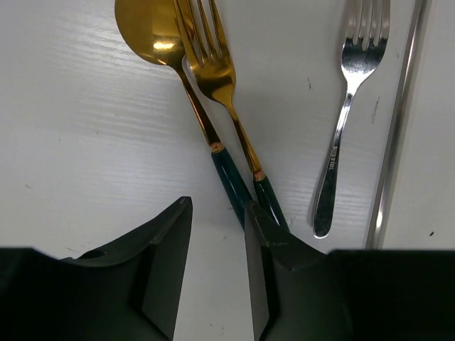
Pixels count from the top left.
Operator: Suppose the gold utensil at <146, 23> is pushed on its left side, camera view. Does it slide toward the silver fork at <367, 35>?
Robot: Yes
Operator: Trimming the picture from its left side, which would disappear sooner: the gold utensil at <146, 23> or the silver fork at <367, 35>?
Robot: The gold utensil
